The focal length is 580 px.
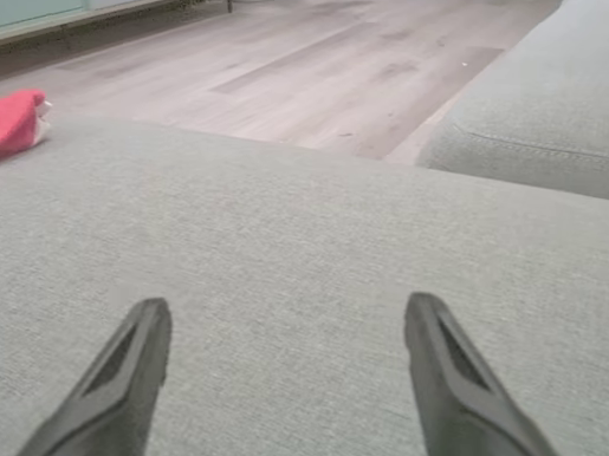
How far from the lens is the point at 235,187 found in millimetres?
389

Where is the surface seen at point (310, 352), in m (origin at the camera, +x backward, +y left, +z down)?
(-0.238, -0.002, 0.052)

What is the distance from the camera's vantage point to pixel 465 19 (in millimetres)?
2887

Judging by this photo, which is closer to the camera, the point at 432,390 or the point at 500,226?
the point at 432,390

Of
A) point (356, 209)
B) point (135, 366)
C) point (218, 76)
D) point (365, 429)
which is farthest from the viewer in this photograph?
point (218, 76)

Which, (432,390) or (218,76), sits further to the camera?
(218,76)

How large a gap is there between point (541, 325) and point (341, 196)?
0.159m

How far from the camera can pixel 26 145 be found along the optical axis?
48.5cm

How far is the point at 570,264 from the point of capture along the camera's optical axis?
0.959ft

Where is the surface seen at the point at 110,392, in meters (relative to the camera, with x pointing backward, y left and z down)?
(-0.082, 0.028, 0.024)

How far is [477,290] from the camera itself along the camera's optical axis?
273mm

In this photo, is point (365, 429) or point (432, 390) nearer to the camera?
point (432, 390)

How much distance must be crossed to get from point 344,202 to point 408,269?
0.289ft

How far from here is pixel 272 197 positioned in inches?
14.67

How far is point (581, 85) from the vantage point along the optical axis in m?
0.638

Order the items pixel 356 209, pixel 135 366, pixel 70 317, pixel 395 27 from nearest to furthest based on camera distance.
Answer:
pixel 135 366, pixel 70 317, pixel 356 209, pixel 395 27

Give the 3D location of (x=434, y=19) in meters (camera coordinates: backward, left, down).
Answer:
(-2.857, -0.613, -0.986)

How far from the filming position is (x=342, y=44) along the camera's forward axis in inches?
96.66

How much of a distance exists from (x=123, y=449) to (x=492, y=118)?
60.0cm

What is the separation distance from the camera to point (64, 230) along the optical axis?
343 millimetres

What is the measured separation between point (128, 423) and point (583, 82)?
67.3 centimetres

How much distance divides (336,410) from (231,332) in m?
0.064

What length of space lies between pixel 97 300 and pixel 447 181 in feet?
0.824
